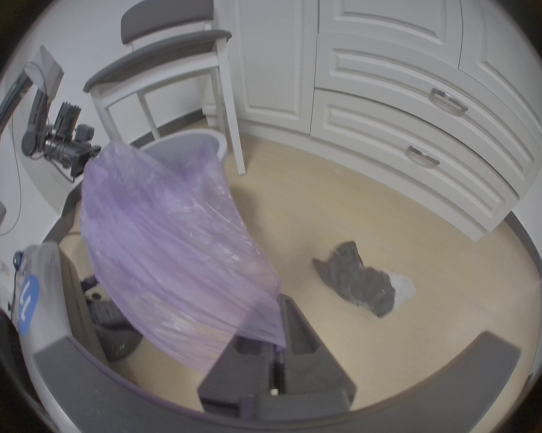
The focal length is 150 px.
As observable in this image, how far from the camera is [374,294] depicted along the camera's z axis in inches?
8.17

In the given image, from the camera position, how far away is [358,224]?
1.249ft

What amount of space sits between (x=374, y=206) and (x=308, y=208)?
0.216 metres

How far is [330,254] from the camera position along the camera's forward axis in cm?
33.3

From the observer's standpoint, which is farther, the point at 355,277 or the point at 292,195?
the point at 292,195

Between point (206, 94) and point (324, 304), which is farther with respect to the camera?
point (206, 94)

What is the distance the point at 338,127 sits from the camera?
456mm

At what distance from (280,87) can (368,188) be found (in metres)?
0.501

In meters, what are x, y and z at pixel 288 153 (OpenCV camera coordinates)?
(0.076, -0.272, 0.624)

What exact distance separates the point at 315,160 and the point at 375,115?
0.279 m

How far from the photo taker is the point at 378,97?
0.303 meters

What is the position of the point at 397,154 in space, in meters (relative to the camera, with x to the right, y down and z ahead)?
(0.400, -0.196, 0.376)

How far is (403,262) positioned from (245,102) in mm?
863

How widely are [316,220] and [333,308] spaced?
0.717 feet

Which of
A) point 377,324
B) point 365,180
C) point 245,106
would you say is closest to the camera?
point 377,324

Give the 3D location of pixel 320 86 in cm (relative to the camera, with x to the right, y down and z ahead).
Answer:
(16.0, -42.4, 38.8)

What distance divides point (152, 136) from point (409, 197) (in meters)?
1.499

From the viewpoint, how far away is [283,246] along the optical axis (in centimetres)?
35.5

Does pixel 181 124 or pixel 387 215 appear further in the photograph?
pixel 181 124

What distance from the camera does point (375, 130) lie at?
0.378 metres

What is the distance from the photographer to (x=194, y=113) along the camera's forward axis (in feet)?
3.226

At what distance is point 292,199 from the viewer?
0.448 m

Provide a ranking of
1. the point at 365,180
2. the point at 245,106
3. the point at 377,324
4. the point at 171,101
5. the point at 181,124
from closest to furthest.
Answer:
1. the point at 377,324
2. the point at 365,180
3. the point at 245,106
4. the point at 171,101
5. the point at 181,124
